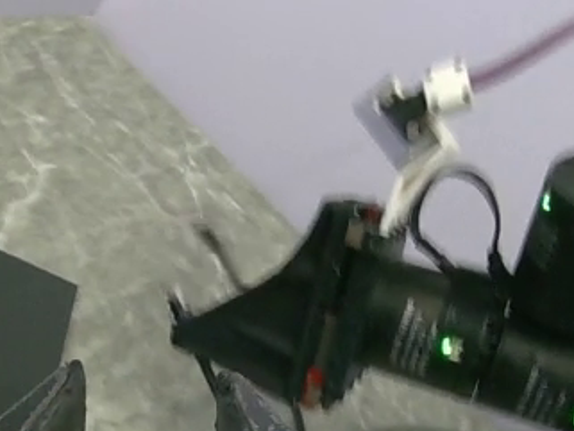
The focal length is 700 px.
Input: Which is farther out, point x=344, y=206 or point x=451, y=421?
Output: point x=451, y=421
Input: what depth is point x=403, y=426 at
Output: 63.8 centimeters
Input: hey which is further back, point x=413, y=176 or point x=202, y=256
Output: point x=202, y=256
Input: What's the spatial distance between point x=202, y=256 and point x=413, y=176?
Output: 33.7 centimeters
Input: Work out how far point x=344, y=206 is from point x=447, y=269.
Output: 5.5 centimeters
